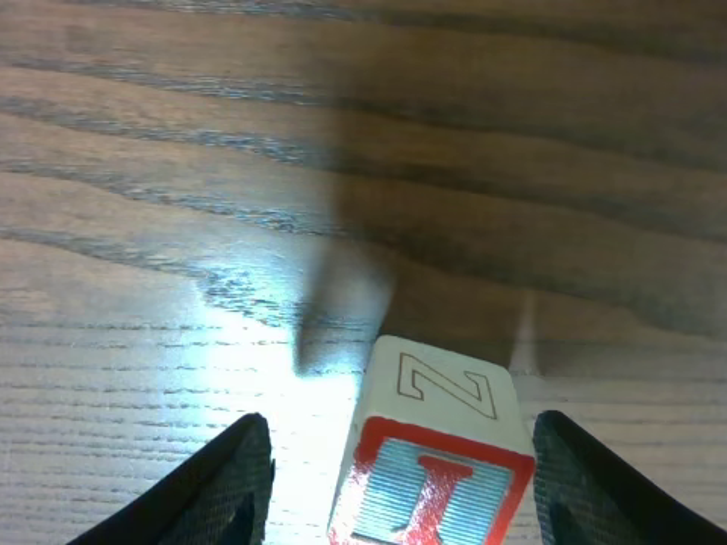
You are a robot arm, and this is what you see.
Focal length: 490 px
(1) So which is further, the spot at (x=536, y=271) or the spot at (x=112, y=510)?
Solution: spot at (x=112, y=510)
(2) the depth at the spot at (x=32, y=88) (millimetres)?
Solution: 99
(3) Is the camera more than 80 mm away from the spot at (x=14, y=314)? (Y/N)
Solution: Y.
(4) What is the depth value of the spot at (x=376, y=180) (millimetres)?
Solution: 98
